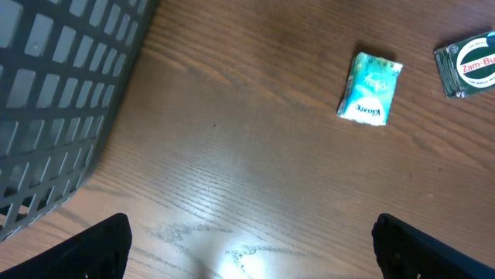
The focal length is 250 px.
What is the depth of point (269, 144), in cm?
32.5
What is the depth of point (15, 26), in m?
0.136
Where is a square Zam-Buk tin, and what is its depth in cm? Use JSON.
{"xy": [468, 63], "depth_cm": 28.5}
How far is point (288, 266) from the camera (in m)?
0.338
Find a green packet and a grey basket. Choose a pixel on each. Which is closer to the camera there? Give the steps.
Green packet: pixel (370, 87), depth ≈ 28.2 cm
Grey basket: pixel (63, 92), depth ≈ 19.7 cm
Depths: 19.7 < 28.2
Closer to the camera: grey basket
